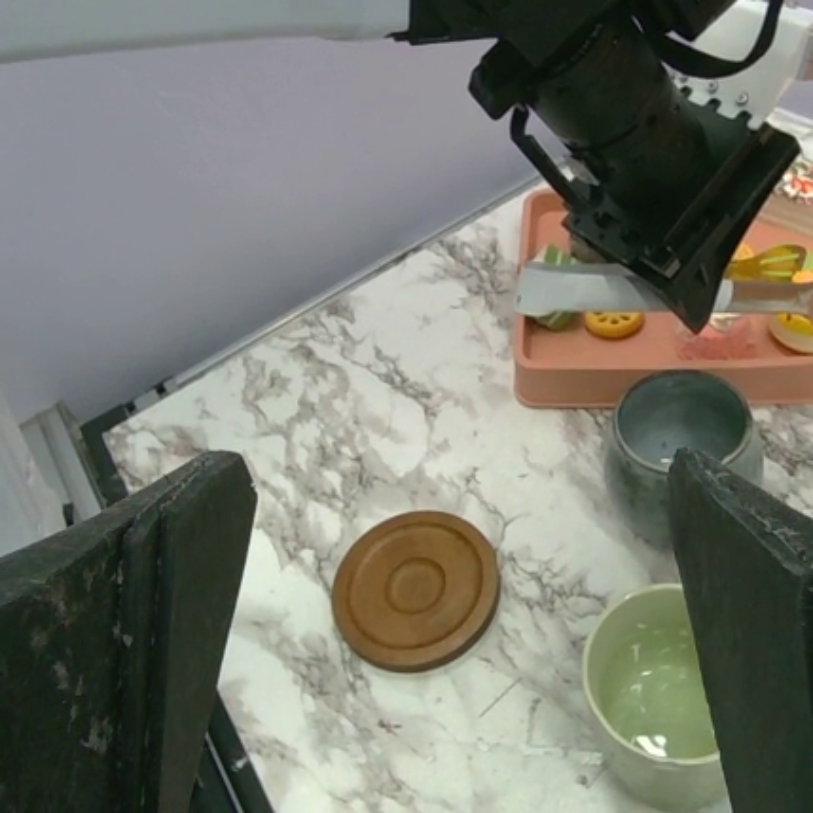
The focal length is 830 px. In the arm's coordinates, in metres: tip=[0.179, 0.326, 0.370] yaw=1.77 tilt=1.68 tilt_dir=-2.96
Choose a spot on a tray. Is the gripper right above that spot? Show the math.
Tray: at (577, 368)
Going straight down, the gripper lands: below the picture
Gap right in the picture ≈ 0.019 m
Gap up in the picture ≈ 0.332 m
Picture right, in the arm's axes = (cos(yaw), sin(yaw)) = (cos(1.77), sin(1.77)) = (-0.198, 0.980)
Picture up, in the arm's axes = (-sin(yaw), cos(yaw)) = (-0.980, -0.198)
Move = gap right × picture right + gap up × picture up = 0.019 × (-0.198, 0.980) + 0.332 × (-0.980, -0.198) = (-0.329, -0.047) m
Target = tip + move = (0.179, 0.326) + (-0.329, -0.047) = (-0.150, 0.279) m
Length of the move = √((-0.329)² + (-0.047)²) = 0.332 m
Lined up (within 0.02 m)? 0.332 ≥ 0.02, so no
